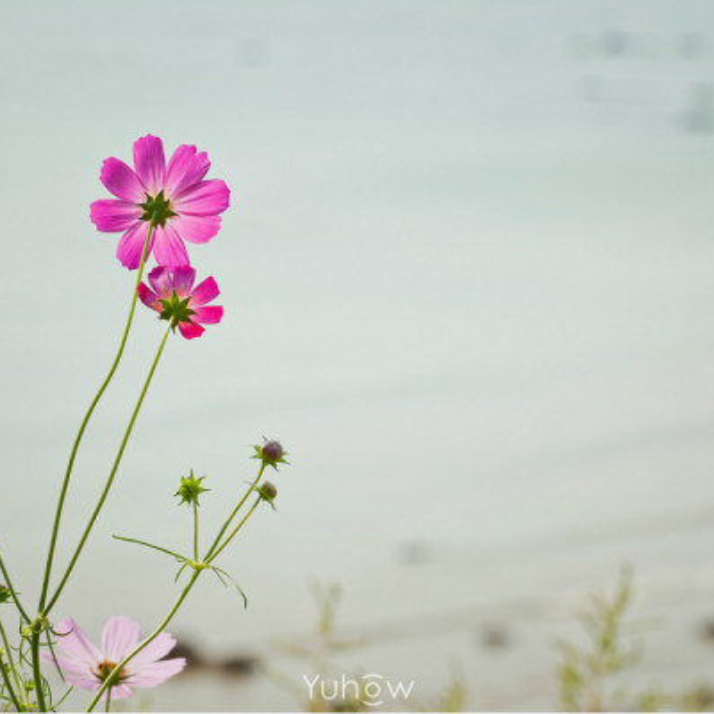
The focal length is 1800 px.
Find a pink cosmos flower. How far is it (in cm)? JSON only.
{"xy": [111, 654], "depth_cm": 92.8}
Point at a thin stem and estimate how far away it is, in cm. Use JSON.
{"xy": [86, 422], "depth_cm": 76.8}
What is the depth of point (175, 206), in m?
0.941
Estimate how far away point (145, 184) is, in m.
0.935
